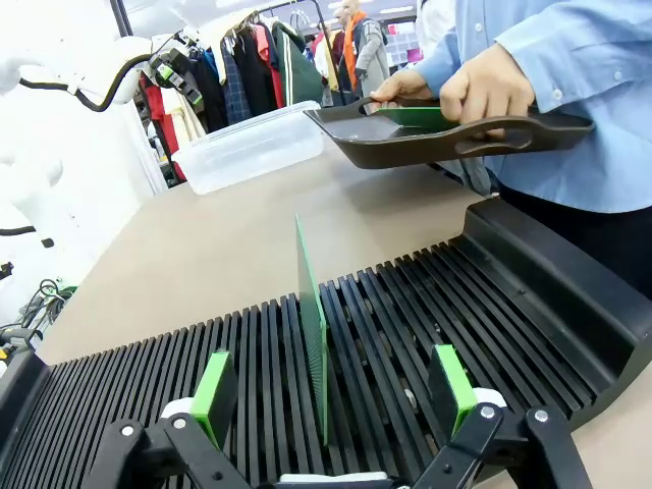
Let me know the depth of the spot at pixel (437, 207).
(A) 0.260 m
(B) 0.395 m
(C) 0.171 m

B

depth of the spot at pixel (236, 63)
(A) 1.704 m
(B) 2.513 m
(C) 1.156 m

A

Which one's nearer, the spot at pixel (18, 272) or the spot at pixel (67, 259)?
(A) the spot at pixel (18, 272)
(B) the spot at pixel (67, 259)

B

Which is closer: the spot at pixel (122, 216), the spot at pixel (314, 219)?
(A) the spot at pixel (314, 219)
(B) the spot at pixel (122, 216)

A

